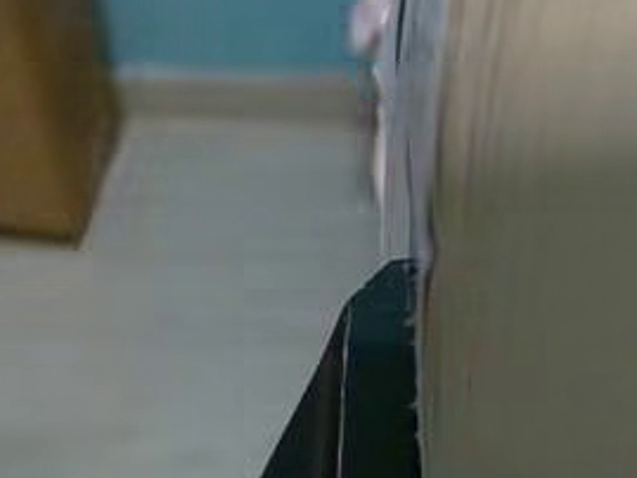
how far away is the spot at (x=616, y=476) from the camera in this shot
around 0.061 m
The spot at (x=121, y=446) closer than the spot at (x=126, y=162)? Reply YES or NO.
YES
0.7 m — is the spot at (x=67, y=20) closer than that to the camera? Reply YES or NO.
NO
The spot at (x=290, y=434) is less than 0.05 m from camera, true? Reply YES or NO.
NO
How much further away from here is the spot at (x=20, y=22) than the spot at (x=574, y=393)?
around 0.779 m
